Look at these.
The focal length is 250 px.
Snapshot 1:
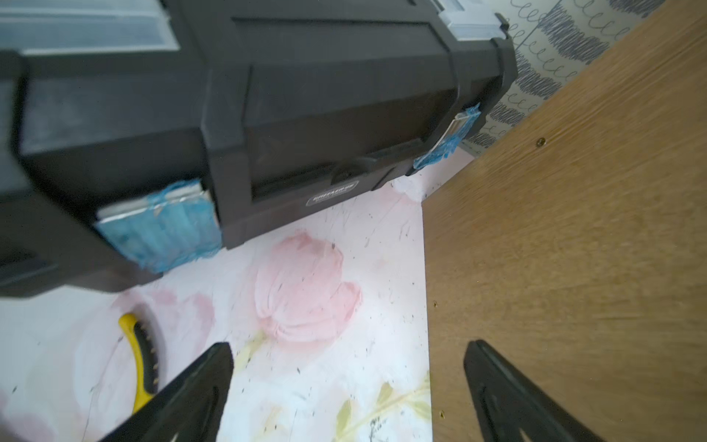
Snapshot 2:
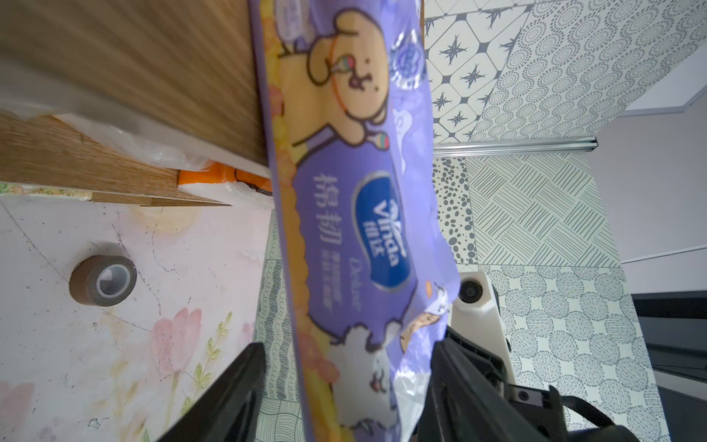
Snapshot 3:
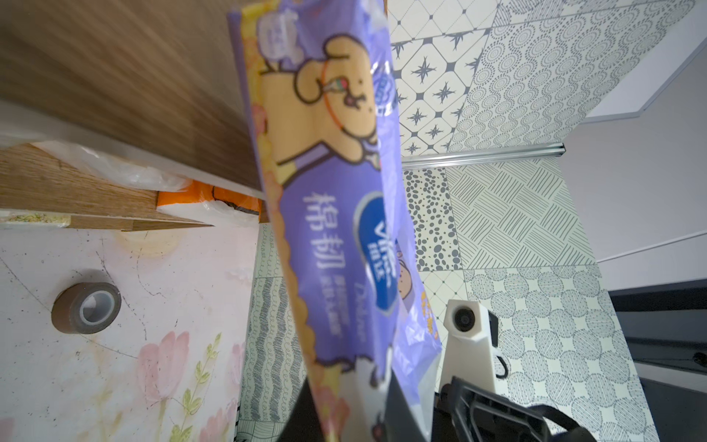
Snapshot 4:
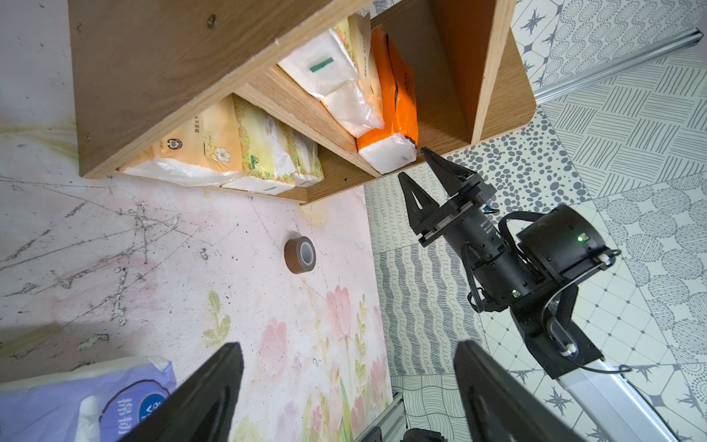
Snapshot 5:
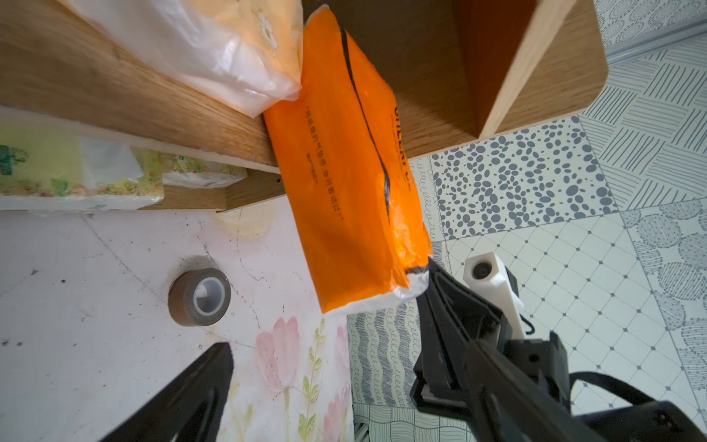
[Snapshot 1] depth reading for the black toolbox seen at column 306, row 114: 13.1 cm
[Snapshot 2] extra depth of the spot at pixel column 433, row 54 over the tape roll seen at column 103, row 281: 21.3 cm
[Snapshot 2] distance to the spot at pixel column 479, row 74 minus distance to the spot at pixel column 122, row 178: 36.6 cm
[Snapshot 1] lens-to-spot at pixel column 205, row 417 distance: 8.1 cm
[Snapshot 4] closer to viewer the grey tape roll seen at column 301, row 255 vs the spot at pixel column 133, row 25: the spot at pixel column 133, row 25
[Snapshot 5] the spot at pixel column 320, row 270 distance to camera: 15.8 cm
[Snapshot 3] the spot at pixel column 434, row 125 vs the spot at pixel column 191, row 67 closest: the spot at pixel column 191, row 67
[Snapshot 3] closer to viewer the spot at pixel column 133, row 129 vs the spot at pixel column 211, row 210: the spot at pixel column 133, row 129
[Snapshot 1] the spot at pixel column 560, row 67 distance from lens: 34.4 cm
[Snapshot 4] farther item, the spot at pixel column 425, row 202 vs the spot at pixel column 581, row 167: the spot at pixel column 581, row 167
